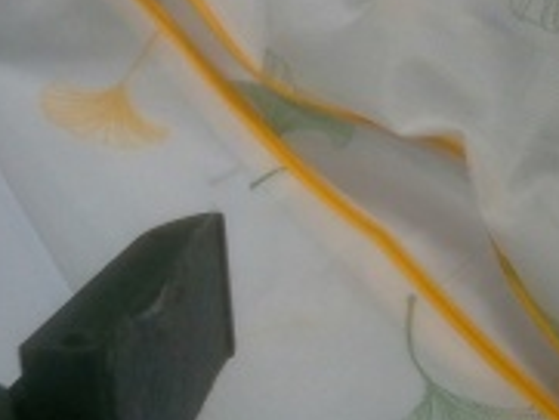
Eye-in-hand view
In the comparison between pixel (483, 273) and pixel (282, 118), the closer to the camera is pixel (483, 273).
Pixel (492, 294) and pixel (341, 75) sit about 0.10 m from each other.
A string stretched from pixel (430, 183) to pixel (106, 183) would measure 0.11 m.
